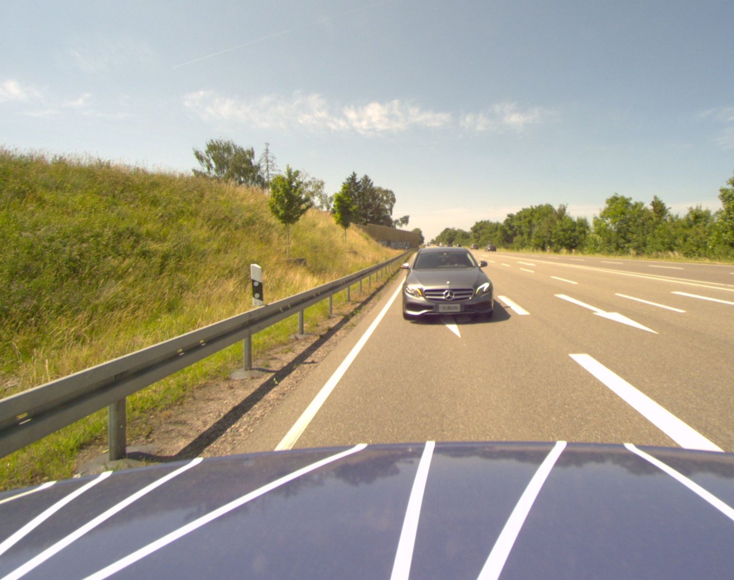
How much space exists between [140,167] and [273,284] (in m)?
8.40

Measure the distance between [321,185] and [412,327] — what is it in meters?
68.9

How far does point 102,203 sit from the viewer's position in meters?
16.8

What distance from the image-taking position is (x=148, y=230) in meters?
16.4

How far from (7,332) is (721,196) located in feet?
123

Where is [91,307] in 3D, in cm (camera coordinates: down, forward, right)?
(40, 1265, -761)

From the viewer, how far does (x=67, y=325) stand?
38.8 ft

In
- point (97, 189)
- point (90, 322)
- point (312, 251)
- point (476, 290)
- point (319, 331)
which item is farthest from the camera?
point (312, 251)

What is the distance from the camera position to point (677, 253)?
1165 inches

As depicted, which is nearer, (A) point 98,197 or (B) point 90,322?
(B) point 90,322

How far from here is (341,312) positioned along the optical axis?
1031cm

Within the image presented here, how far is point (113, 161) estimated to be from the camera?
1951cm

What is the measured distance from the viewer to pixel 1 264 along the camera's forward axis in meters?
12.3

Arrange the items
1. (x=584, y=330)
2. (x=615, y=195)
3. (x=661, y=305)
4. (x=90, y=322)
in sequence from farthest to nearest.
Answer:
(x=615, y=195) > (x=90, y=322) > (x=661, y=305) > (x=584, y=330)

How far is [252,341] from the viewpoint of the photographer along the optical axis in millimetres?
5263

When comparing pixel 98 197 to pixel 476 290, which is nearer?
pixel 476 290

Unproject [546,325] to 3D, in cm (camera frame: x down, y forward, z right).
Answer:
(73, 740, 366)

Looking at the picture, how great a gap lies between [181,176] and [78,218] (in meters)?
7.07

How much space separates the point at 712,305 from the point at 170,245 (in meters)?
18.0

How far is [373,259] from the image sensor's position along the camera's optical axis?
3062 cm

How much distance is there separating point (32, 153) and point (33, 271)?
306 inches

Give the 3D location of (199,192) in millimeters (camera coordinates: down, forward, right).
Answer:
(-5170, 21589, -8438)

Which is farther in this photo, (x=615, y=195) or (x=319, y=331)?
(x=615, y=195)
